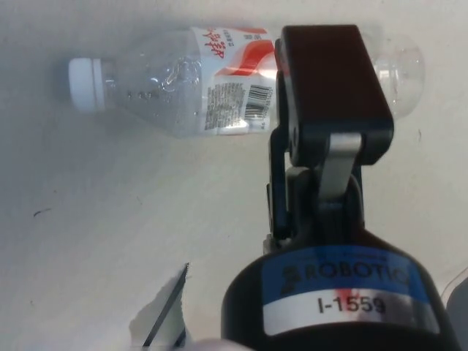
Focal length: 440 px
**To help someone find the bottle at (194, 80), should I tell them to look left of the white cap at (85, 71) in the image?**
no

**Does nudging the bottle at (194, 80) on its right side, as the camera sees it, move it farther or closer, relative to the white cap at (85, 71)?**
closer

